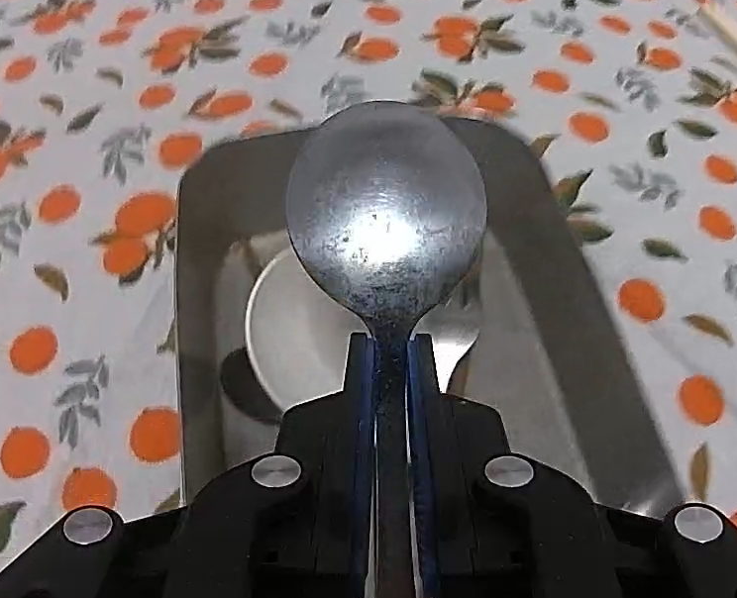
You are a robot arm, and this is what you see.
[INFO] the surface at (152, 534) camera depth: 78 mm
[INFO] the surface at (435, 579) range from camera: 72 mm
[INFO] the surface at (33, 45) distance from lens: 321 mm
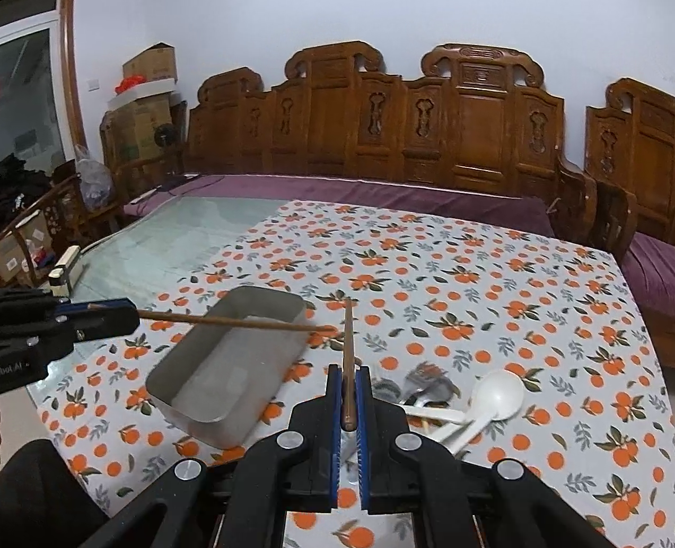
[INFO] the surface at (409, 447) camera depth: 74 mm
[INFO] the surface at (417, 271) range from camera: 546 mm
[INFO] the surface at (106, 203) distance from lens: 1609 mm
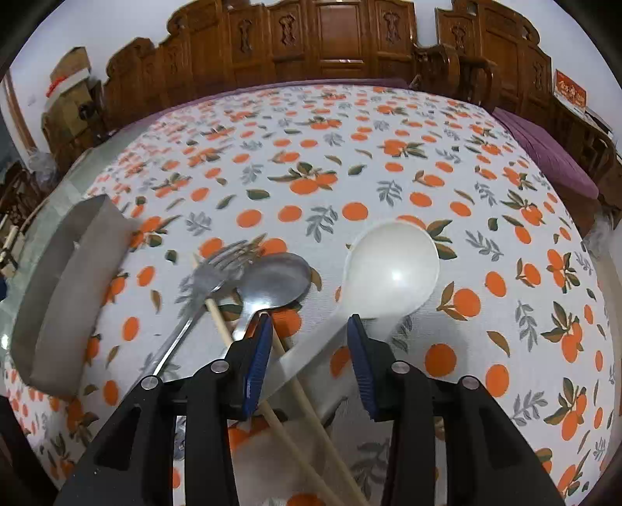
[INFO] the surface at (126, 366) camera depth: 127 mm
[INFO] the surface at (322, 168) range from camera: 226 mm
[INFO] the surface at (515, 286) distance from lens: 132 mm
